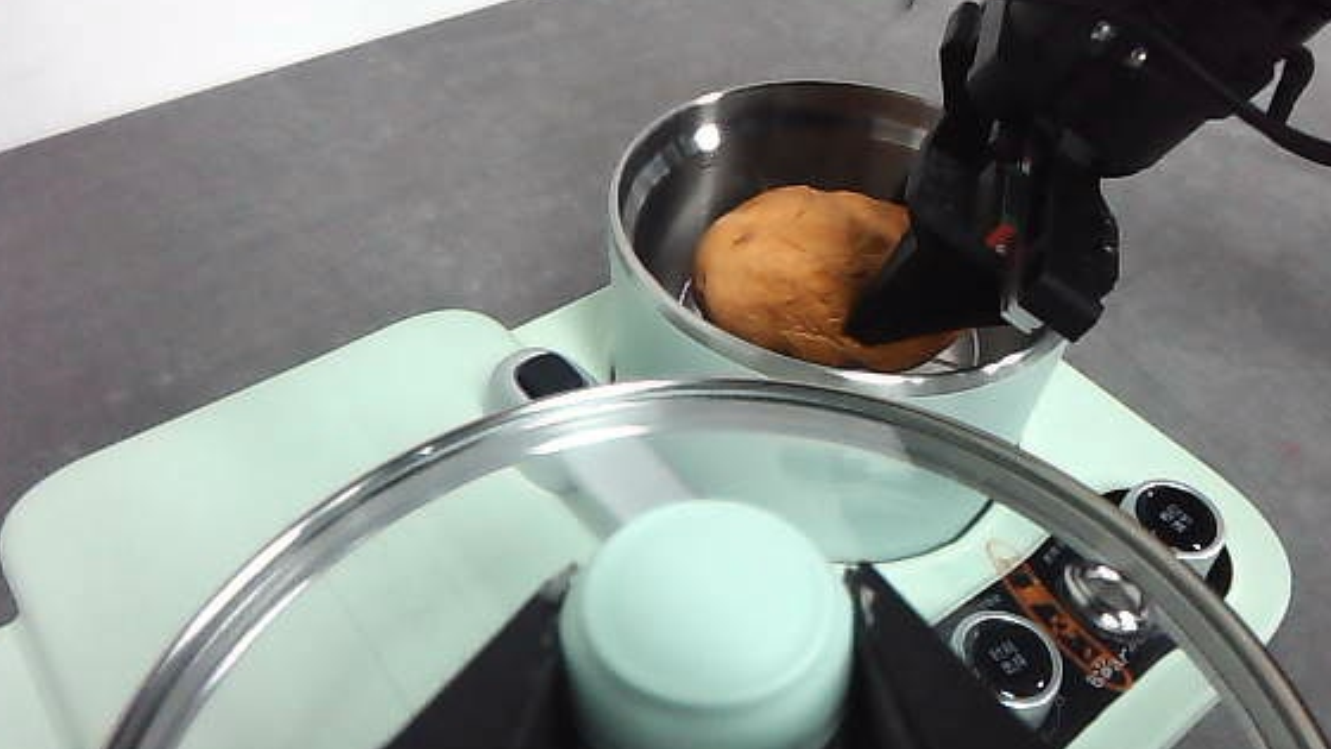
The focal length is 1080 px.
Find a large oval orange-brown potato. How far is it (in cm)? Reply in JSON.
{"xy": [783, 265], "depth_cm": 34.2}
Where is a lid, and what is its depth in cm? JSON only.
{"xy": [742, 657], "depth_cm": 10.2}
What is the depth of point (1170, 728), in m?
0.323
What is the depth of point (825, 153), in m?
0.416
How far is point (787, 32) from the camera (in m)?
0.715
